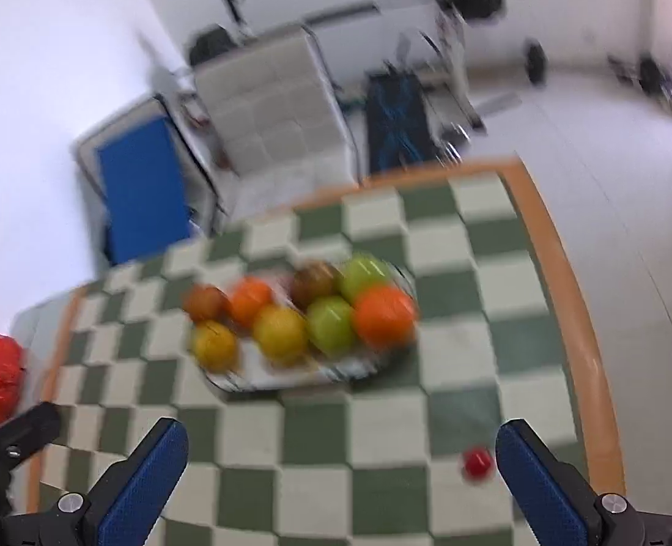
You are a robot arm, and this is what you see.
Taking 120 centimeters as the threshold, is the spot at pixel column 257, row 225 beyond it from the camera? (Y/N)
N
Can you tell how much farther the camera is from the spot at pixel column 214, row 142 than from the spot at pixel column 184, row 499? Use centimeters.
Along the viewing axis, the spot at pixel column 214, row 142 lies beyond the spot at pixel column 184, row 499 by 167.1 centimeters.
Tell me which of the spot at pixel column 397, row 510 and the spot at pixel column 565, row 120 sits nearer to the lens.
Of the spot at pixel column 397, row 510 and the spot at pixel column 565, row 120, nearest the camera position is the spot at pixel column 397, row 510.
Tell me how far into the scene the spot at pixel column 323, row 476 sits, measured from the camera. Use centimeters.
The depth of the spot at pixel column 323, row 476 is 34.4 centimeters.
